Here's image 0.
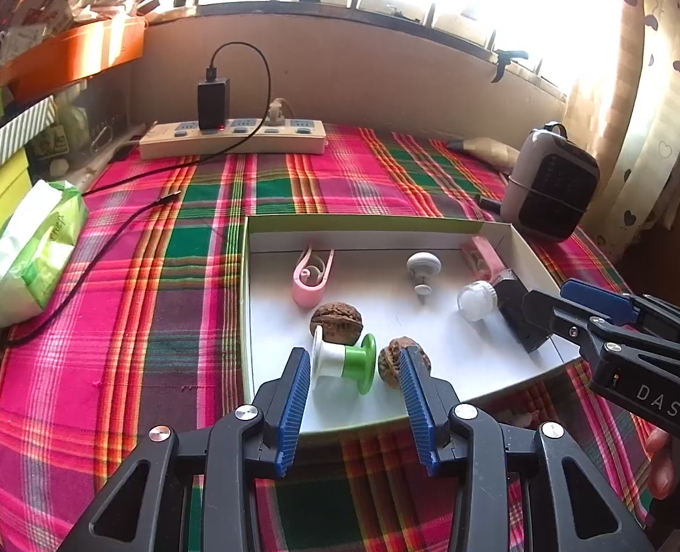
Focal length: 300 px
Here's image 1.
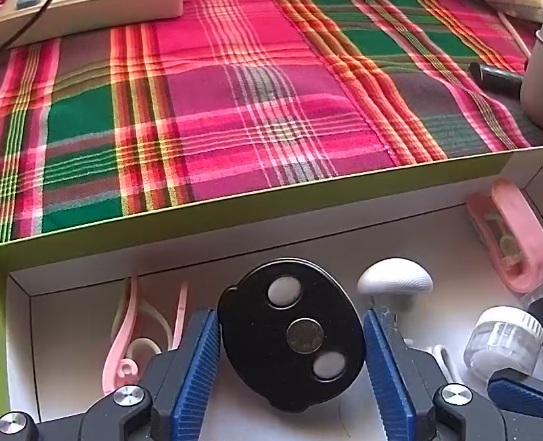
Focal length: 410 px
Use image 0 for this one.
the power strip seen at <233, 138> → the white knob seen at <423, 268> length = 28.0 cm.
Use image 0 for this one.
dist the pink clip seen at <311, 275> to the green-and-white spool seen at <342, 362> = 7.4 cm.
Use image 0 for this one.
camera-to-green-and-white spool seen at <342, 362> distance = 14.4 cm.
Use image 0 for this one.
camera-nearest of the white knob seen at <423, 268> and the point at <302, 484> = The point at <302, 484>.
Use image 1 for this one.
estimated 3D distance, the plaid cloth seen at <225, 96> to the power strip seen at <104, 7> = 12.1 cm.
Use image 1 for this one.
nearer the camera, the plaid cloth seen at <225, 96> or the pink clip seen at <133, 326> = The pink clip.
